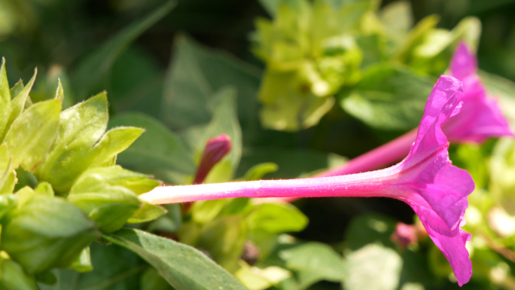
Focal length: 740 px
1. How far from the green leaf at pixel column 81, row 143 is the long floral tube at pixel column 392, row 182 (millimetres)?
42
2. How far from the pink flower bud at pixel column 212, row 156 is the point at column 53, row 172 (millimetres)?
26
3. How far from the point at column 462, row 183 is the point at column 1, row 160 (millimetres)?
58
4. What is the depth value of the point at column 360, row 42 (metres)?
0.14
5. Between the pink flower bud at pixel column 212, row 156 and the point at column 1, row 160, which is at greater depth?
pink flower bud at pixel column 212, row 156
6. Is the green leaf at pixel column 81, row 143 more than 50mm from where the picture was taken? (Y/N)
Y
